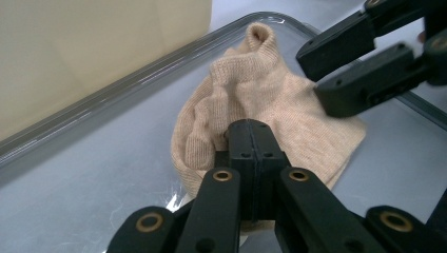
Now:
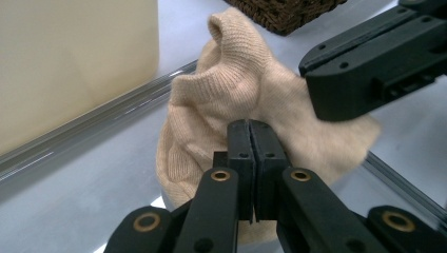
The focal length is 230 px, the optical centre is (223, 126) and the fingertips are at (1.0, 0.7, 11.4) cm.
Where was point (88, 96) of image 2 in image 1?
[160, 43]
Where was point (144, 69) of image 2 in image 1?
[199, 24]
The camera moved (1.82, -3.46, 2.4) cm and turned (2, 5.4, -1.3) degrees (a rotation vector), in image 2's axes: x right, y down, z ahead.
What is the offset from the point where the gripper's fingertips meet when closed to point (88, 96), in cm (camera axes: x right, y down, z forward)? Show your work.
In image 1: (160, 43)
Lens distortion: small
Without the rotation = (160, 43) rotated by (-2, -5.4, 1.3) degrees = (139, 48)
Parallax in x = 139 - 88 = 51 px
Pixels from centre = 139 - 223 = -84 px
Depth = (focal length * move right - pixels from centre * move ahead) / parallax = (230 * 1.82 - (-84) * 2.4) / 51 = (418.6 - (-201.6)) / 51 = 620.2 / 51 = 12.2 cm
Right of the camera = (x - centre x) * depth / focal length = (88 - 223) * 12.2 / 230 = -7.2 cm
Down from the camera = (y - centre y) * depth / focal length = (96 - 126) * 12.2 / 230 = -1.6 cm
Offset = (right, down, depth) - fingertips = (-7.2, -1.6, 12.2) - (1.0, 0.7, 11.4) = (-8.2, -2.3, 0.8) cm
Would the fingertips close on that exact spot? no
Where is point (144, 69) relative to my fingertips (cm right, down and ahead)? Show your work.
In image 1: (199, 24)
Lens distortion: small
Without the rotation = (199, 24) rotated by (-2, -5.4, 1.3) degrees = (180, 31)
Parallax in y = 31 - 69 = -38 px
Pixels from centre = 31 - 126 = -95 px
Depth = (focal length * move down - pixels from centre * move ahead) / parallax = (230 * (-3.46) - (-95) * 2.4) / (-38) = (-795.8 - (-228)) / (-38) = -567.8 / (-38) = 14.9 cm
Right of the camera = (x - centre x) * depth / focal length = (144 - 223) * 14.9 / 230 = -5.1 cm
Down from the camera = (y - centre y) * depth / focal length = (69 - 126) * 14.9 / 230 = -3.7 cm
Offset = (right, down, depth) - fingertips = (-5.1, -3.7, 14.9) - (1.0, 0.7, 11.4) = (-6.1, -4.4, 3.5) cm
Would the fingertips close on that exact spot? no
